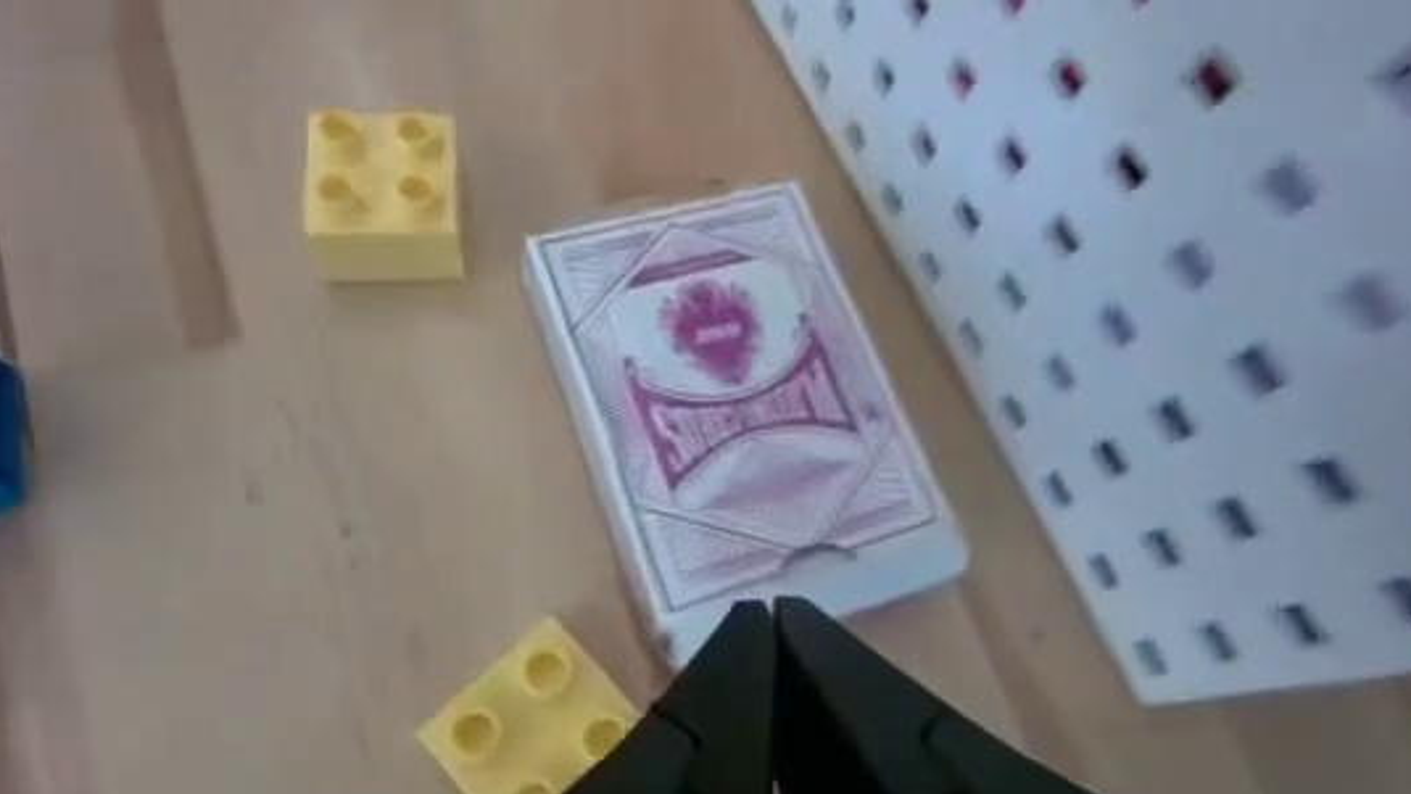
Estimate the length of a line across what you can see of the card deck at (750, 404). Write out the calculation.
True size ≈ 6.6 cm
Edges: (590, 462), (878, 359)
Size in the image = sqrt((878 - 590)^2 + (462 - 359)^2) = 306 px
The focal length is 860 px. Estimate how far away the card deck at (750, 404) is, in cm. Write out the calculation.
Distance from the camera = focal length * true size / size in the image = 860 * 6.6 / 306 = 18.5 cm
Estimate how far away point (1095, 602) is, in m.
0.190
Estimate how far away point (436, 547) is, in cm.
17.8
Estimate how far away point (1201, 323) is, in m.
0.141
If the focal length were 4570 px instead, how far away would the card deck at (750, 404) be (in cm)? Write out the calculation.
Distance from the camera = focal length * true size / size in the image = 4570 * 6.6 / 306 = 98.6 cm
